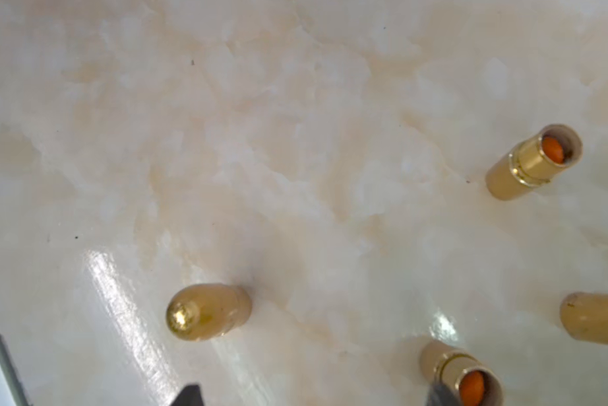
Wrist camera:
**how far is the bullet-shaped gold cap located at (597,317) from the gold bullet-shaped lipstick located at (545,155) in real life
In m, please.**
~0.069 m

**Hey, how wide's the gold bullet-shaped lipstick located at (545,155) (m)?**
~0.019 m

**How far away from the viewer does the bullet-shaped gold cap located at (597,317) sit (m)?**
~0.180 m

